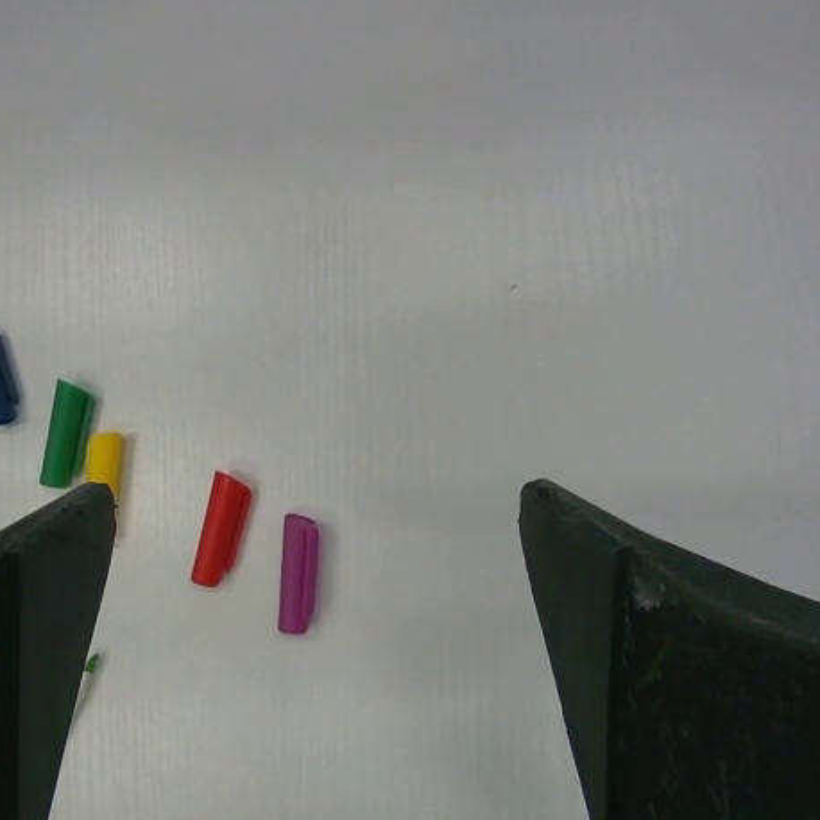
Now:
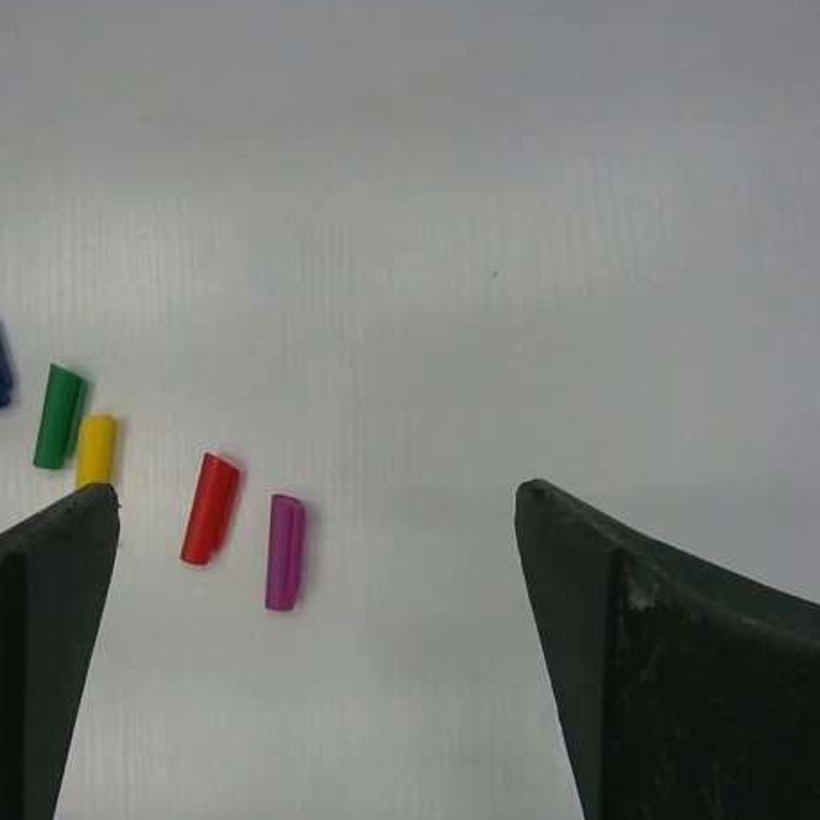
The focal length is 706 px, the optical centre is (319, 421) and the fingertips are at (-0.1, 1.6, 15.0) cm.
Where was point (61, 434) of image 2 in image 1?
[68, 451]
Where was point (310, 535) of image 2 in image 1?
[323, 555]
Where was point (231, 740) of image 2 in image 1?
[242, 762]
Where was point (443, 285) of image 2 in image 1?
[455, 294]
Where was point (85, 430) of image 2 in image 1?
[92, 448]
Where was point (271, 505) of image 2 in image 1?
[284, 526]
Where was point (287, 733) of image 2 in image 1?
[299, 755]
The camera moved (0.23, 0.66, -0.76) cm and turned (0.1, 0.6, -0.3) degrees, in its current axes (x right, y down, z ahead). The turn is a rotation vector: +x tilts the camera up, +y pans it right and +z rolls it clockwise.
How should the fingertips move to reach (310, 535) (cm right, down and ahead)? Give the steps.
Same point in image 1: (323, 555)
Lens distortion: small
Without the rotation = (323, 555) rotated by (-0.1, -0.6, 0.3) degrees = (315, 556)
Disparity in y = 556 − 535 = 21 px
Pixels from centre = 556 − 421 = 135 px
Depth = (focal length × move down − pixels from centre × move ahead) ÷ disparity = (706 × 0.66 − 135 × (-0.76)) ÷ 21 = (465.96 − (-102.6)) ÷ 21 = 568.56 ÷ 21 = 27.1 cm
Right of the camera = (x − centre x) × depth ÷ focal length = (310 − 319) × 27.1 ÷ 706 = -0.3 cm
Down from the camera = (y − centre y) × depth ÷ focal length = (535 − 421) × 27.1 ÷ 706 = 4.4 cm
Offset = (right, down, depth) − fingertips = (-0.3, 4.4, 27.1) − (-0.1, 1.6, 15.0) = (-0.2, 2.8, 12.1) cm
If I closed now, would that point be between the fingertips? no
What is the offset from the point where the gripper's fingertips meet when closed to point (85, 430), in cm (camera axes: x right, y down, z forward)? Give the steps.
Same point in image 1: (92, 448)
Lens distortion: small
Without the rotation = (92, 448) rotated by (-0.1, -0.6, 0.3) degrees = (84, 448)
Disparity in y = 448 − 430 = 18 px
Pixels from centre = 448 − 421 = 27 px
Depth = (focal length × move down − pixels from centre × move ahead) ÷ disparity = (706 × 0.66 − 27 × (-0.76)) ÷ 18 = (465.96 − (-20.52)) ÷ 18 = 486.48 ÷ 18 = 27.0 cm
Right of the camera = (x − centre x) × depth ÷ focal length = (85 − 319) × 27.0 ÷ 706 = -8.9 cm
Down from the camera = (y − centre y) × depth ÷ focal length = (430 − 421) × 27.0 ÷ 706 = 0.3 cm
Offset = (right, down, depth) − fingertips = (-8.9, 0.3, 27.0) − (-0.1, 1.6, 15.0) = (-8.8, -1.3, 12.0) cm
If I closed now, would that point be between the fingertips? no
